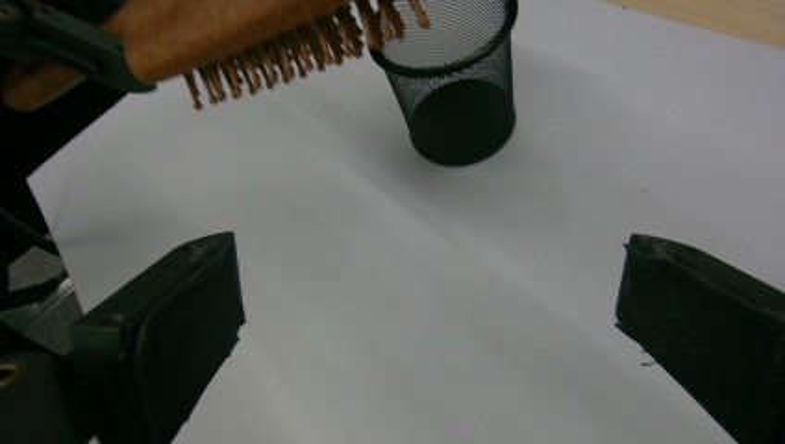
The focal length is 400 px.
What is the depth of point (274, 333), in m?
0.29
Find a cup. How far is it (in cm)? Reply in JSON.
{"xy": [456, 134], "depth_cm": 27.0}
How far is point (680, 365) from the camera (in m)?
0.07
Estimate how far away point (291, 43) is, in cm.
12.3
